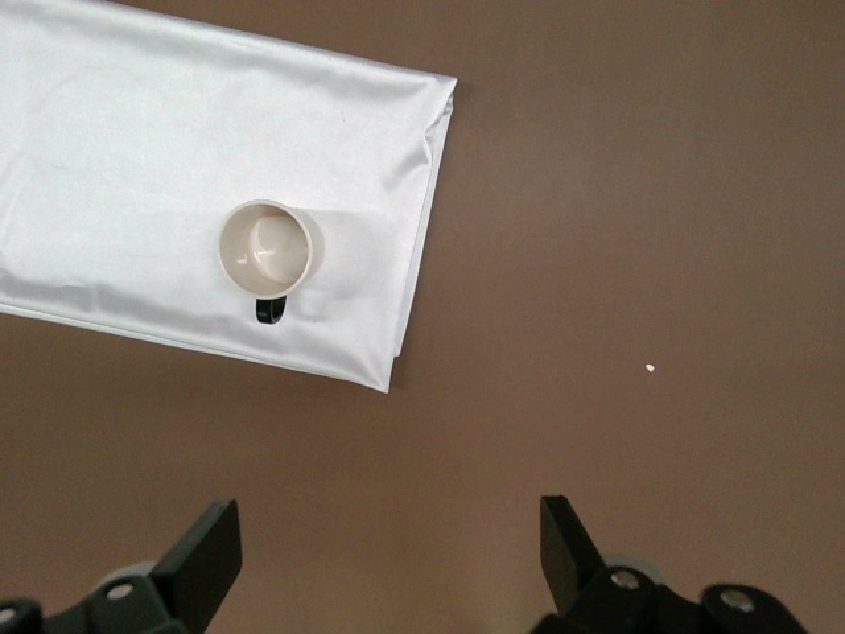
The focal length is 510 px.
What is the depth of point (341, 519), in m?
0.635
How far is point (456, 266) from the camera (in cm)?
58.3
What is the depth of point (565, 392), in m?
0.606
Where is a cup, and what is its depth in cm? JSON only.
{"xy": [266, 237], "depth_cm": 57.5}
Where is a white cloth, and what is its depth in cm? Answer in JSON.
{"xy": [148, 122], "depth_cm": 55.5}
